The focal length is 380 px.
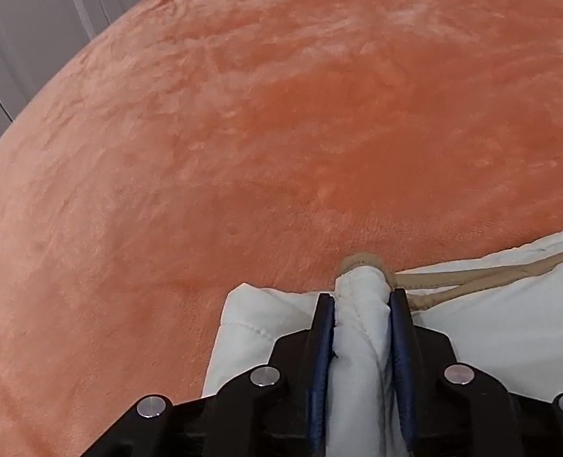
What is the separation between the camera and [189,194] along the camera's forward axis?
0.171 meters

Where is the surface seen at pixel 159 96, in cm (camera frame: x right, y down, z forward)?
(-8.1, -8.1, 22.2)

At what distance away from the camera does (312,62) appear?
217 mm

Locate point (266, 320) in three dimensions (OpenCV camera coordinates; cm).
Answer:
(-0.6, 3.1, 12.5)

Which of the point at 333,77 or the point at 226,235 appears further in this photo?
the point at 333,77

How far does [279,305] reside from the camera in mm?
129

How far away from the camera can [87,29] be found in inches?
33.18

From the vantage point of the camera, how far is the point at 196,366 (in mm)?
127

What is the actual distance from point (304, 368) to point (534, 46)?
26.9 centimetres

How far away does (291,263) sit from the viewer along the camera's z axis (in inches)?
5.65

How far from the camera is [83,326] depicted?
142mm

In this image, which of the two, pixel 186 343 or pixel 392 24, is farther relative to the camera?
pixel 392 24

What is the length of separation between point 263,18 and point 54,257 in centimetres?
22.5

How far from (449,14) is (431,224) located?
8.00 inches

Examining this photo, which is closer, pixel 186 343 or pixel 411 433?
pixel 411 433

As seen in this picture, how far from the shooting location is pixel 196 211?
165mm

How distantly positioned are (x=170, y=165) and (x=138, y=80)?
0.102 m

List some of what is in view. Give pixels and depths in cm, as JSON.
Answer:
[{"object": "orange bed cover", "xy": [391, 84], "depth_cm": 19.6}]
